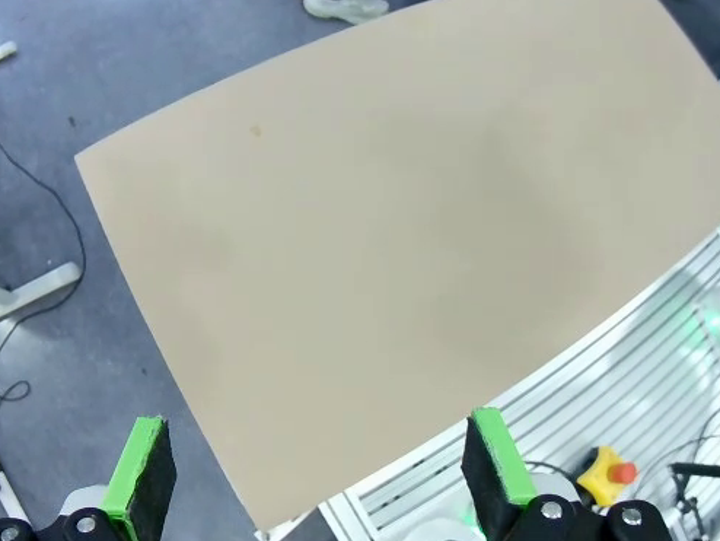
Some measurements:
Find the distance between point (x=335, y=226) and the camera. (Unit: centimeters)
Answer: around 72.4 cm
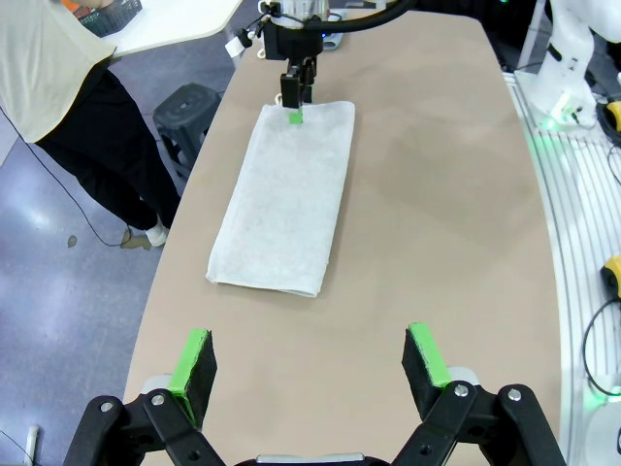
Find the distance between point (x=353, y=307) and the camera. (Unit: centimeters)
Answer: around 44.8 cm
